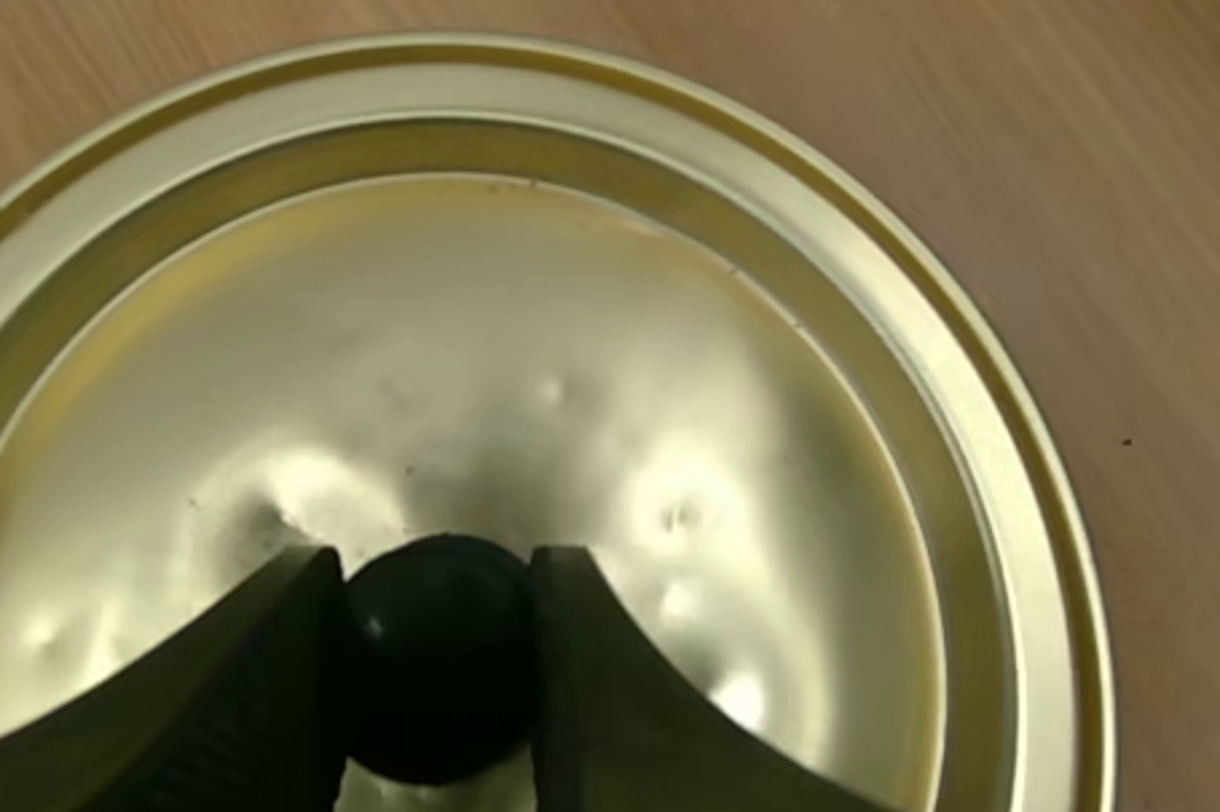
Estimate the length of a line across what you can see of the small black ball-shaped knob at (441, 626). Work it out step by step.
Physical size ≈ 2.7 cm
Opposite edges: (441, 537), (441, 783)
Size in the image = 783 - 537 = 246 px
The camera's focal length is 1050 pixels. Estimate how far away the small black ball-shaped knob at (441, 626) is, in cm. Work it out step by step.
Depth = focal length × physical size / size in the image = 1050 × 2.7 / 246 = 11.5 cm
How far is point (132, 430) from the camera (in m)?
0.15
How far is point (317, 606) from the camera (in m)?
0.11
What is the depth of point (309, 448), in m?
0.15
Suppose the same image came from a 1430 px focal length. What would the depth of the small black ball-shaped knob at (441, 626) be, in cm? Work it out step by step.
Depth = focal length × physical size / size in the image = 1430 × 2.7 / 246 = 15.7 cm
